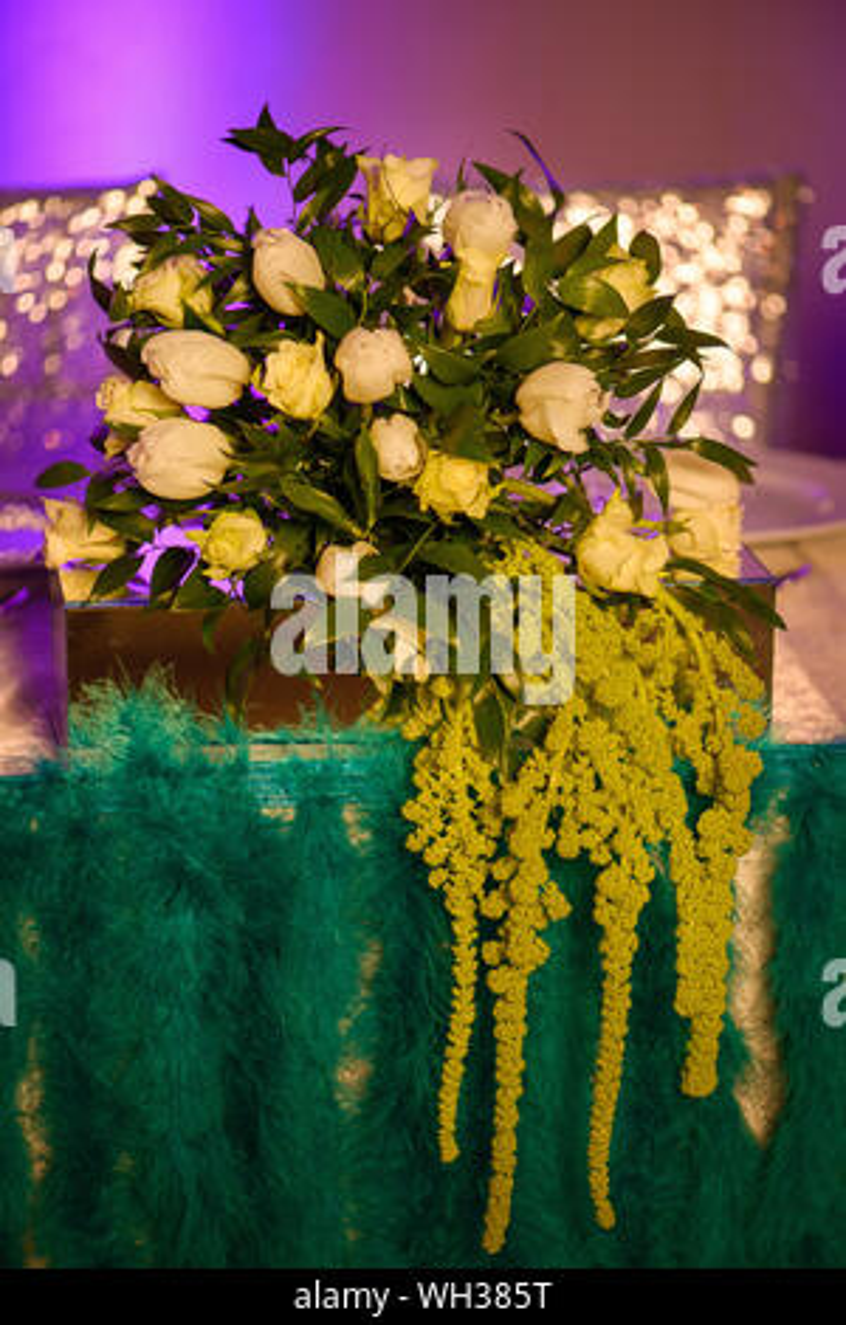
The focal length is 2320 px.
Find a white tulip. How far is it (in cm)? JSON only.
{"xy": [198, 367], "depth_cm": 121.1}
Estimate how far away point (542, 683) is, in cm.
120.4
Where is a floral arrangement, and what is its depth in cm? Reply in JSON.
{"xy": [455, 475], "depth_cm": 119.0}
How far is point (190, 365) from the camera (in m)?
1.209
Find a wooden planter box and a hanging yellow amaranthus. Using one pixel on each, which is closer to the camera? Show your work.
Wooden planter box: at (272, 694), depth ~ 145.0 cm
Hanging yellow amaranthus: at (604, 824), depth ~ 118.6 cm
Depths: 118.6 < 145.0
Closer: hanging yellow amaranthus
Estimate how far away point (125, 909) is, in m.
1.235
